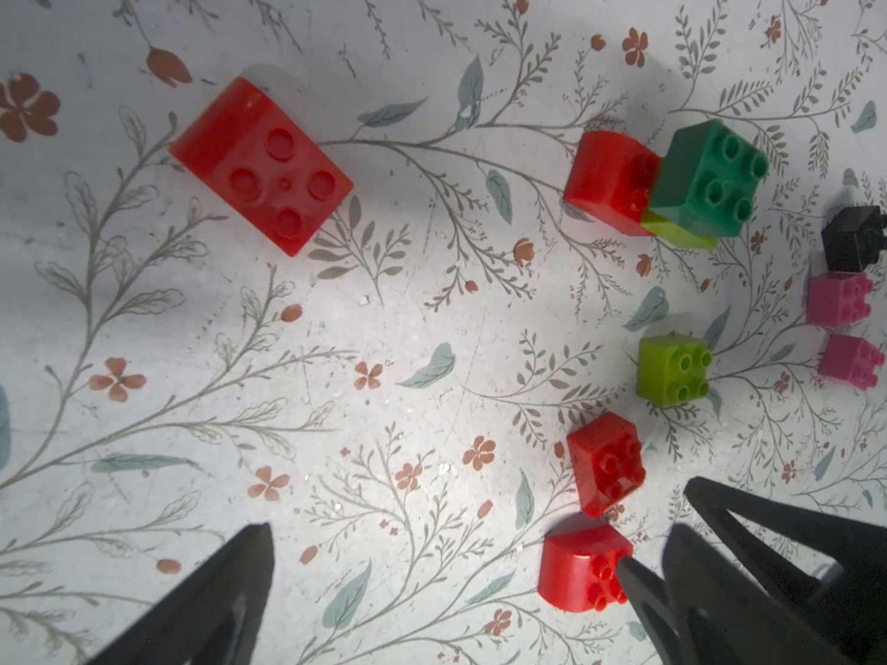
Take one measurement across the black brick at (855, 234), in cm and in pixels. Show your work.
True span: about 4.4 cm
Edges: (853, 206), (859, 272)
Apparent span = sqrt((859 - 853)^2 + (272 - 206)^2) = 66 px
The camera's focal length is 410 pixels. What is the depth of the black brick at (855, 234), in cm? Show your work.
Depth = focal length * true span / apparent span = 410 * 4.4 / 66 = 27.3 cm
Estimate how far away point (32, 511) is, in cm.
13.2
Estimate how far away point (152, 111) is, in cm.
12.9
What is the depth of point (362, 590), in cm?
18.4
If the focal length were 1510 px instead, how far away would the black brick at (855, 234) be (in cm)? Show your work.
Depth = focal length * true span / apparent span = 1510 * 4.4 / 66 = 100.7 cm
